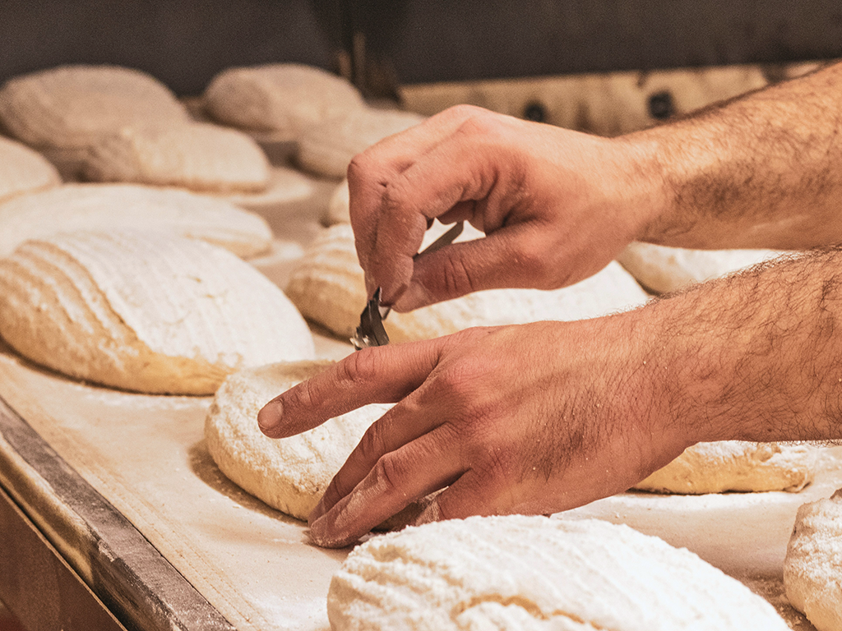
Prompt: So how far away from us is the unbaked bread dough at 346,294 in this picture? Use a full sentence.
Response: The image puts the unbaked bread dough at 346,294 at a depth of 74.8 cm.

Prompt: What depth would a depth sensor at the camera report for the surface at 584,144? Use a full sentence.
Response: From the viewpoint of this photo, the surface at 584,144 is 63.8 cm away.

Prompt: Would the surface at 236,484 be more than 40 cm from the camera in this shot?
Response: Yes.

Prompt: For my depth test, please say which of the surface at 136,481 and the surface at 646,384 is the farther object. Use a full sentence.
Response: From the camera's viewpoint, the farther of the surface at 136,481 and the surface at 646,384 is the surface at 136,481.

